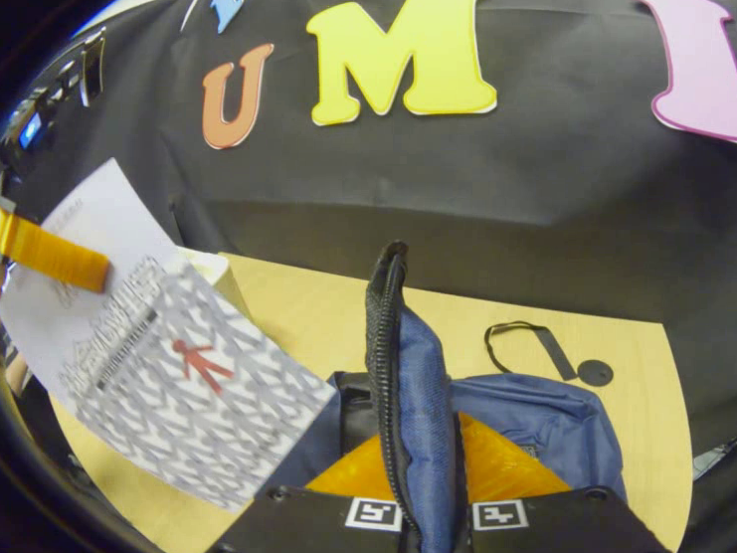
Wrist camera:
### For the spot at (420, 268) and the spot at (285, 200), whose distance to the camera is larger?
the spot at (285, 200)

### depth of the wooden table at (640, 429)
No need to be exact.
around 10 inches

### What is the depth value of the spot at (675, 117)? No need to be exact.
around 8 inches

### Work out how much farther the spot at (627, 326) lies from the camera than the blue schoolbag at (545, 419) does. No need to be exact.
around 6 inches

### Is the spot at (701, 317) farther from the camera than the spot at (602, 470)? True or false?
true

